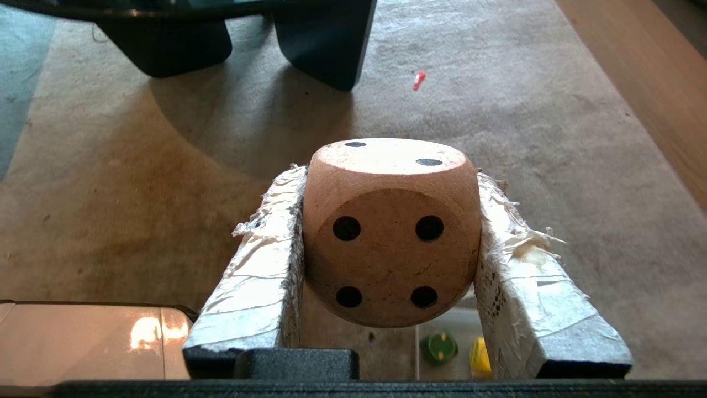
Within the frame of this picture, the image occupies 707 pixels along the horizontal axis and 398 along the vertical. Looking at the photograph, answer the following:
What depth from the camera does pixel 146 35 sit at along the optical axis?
2.691 feet

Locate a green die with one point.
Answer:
(439, 347)

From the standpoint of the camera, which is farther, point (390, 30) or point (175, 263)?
point (390, 30)

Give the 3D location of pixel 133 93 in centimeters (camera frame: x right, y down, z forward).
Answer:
(-58.3, -28.6, 93.3)

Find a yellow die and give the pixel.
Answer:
(479, 356)

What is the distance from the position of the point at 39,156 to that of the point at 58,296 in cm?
37.1

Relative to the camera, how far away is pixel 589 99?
36.83 inches

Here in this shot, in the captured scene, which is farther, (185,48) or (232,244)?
(185,48)

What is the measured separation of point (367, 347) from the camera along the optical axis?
655mm

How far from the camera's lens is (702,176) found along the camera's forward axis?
32.75 inches

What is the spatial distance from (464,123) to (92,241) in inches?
35.20

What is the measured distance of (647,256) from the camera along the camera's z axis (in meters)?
0.738

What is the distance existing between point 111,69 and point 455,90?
3.108 feet

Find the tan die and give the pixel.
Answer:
(390, 231)

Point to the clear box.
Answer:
[458,326]

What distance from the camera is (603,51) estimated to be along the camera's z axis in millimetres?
1026

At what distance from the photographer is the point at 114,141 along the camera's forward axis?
0.862 meters

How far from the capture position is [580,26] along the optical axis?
107.6 centimetres

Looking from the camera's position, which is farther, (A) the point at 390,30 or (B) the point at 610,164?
(A) the point at 390,30

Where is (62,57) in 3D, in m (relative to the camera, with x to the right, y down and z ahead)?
(-0.824, -0.409, 0.994)

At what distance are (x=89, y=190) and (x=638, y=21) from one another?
1616 millimetres
